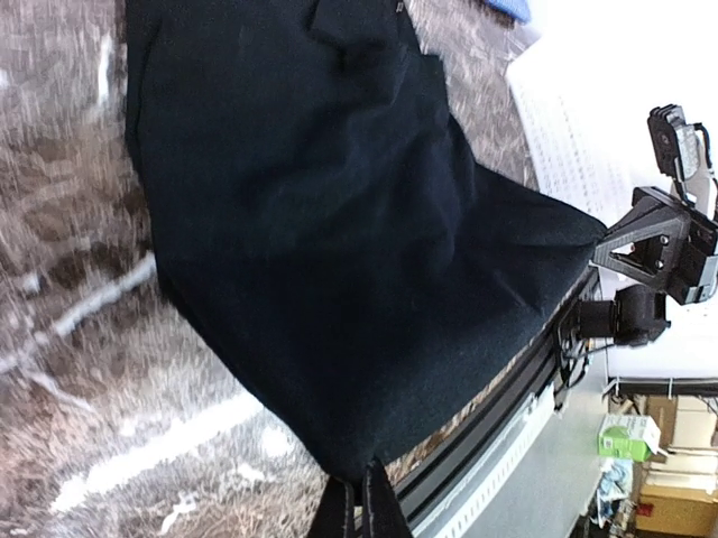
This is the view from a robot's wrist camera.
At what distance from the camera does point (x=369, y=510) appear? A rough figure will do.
0.07m
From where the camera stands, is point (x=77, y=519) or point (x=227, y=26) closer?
point (x=77, y=519)
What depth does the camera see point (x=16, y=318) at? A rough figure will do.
0.13m
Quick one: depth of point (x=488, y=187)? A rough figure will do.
0.31m
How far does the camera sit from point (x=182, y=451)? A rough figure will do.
0.17m
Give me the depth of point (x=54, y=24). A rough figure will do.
0.13m
